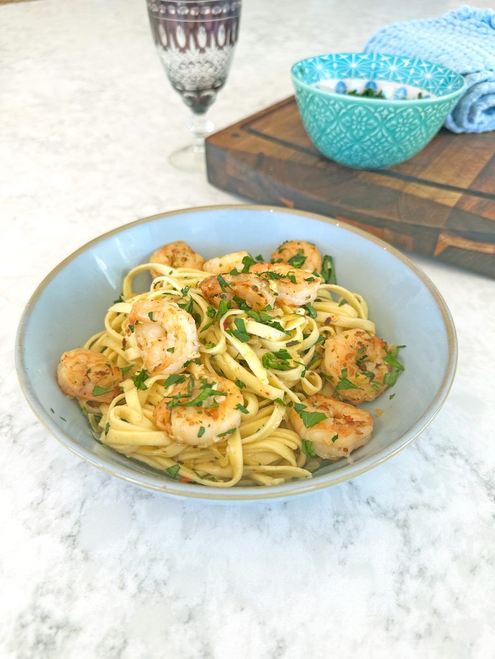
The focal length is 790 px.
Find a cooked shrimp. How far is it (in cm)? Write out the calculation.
Pixel: (200, 410)
Opposite edges: (155, 422), (242, 399)
Apparent span = sqrt((242 - 155)^2 + (422 - 399)^2) = 90 px
True span: about 4.1 cm
Distance = focal length * true span / apparent span = 790 * 4.1 / 90 = 36.0 cm
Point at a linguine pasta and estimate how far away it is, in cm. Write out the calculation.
Pixel: (235, 360)
Opposite edges: (84, 411), (374, 334)
Apparent span = sqrt((374 - 84)^2 + (411 - 334)^2) = 300 px
True span: about 15.3 cm
Distance = focal length * true span / apparent span = 790 * 15.3 / 300 = 40.3 cm
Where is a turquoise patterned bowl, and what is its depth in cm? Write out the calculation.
Pixel: (367, 114)
Opposite edges: (298, 105), (454, 104)
Apparent span = sqrt((454 - 298)^2 + (105 - 104)^2) = 156 px
True span: about 10.4 cm
Distance = focal length * true span / apparent span = 790 * 10.4 / 156 = 52.7 cm
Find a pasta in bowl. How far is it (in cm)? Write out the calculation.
Pixel: (240, 344)
Opposite edges: (16, 354), (455, 354)
Apparent span = 455 - 16 = 439 px
True span: about 22.3 cm
Distance = focal length * true span / apparent span = 790 * 22.3 / 439 = 40.1 cm
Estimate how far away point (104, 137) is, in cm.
69.7
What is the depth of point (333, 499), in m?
0.371
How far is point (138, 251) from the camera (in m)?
0.472
